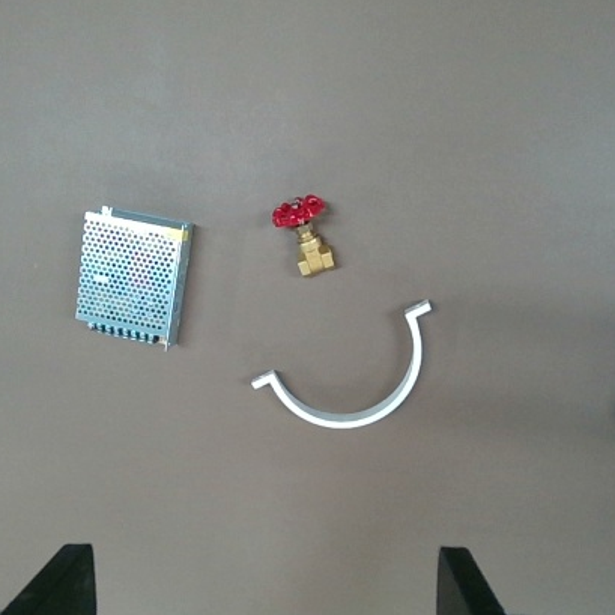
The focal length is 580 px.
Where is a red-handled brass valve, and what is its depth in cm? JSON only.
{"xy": [316, 257], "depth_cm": 57.3}
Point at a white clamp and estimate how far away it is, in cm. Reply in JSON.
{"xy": [336, 420], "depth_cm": 61.6}
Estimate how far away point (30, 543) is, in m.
0.708
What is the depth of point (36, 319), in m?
0.640
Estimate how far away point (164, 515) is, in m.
0.681
